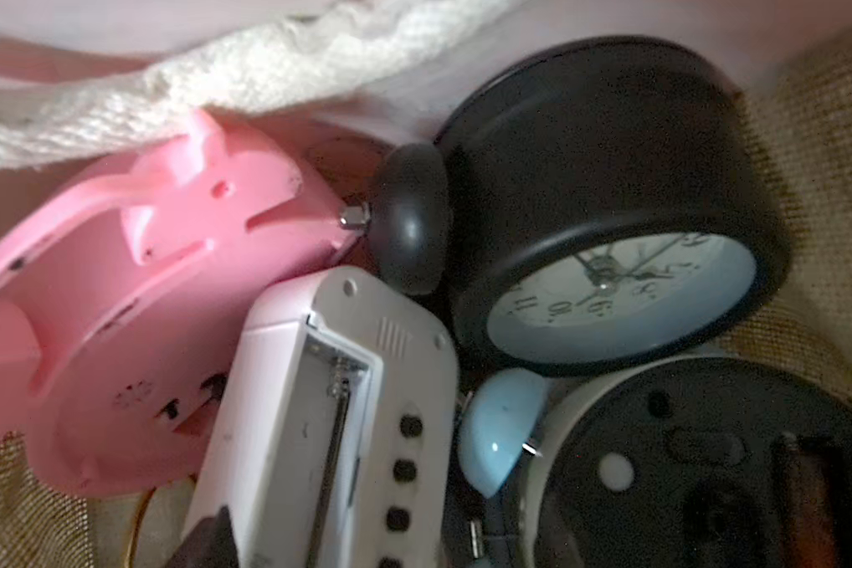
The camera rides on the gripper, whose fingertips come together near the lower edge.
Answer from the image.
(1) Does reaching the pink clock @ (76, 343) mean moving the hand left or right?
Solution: left
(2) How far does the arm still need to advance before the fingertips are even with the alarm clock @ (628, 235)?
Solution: 4.4 cm
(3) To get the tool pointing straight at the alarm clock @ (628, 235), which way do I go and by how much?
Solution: 5.4 cm to the right and 3.3 cm up
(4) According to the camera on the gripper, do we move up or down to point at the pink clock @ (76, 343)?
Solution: up
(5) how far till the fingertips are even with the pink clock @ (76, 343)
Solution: 3.2 cm
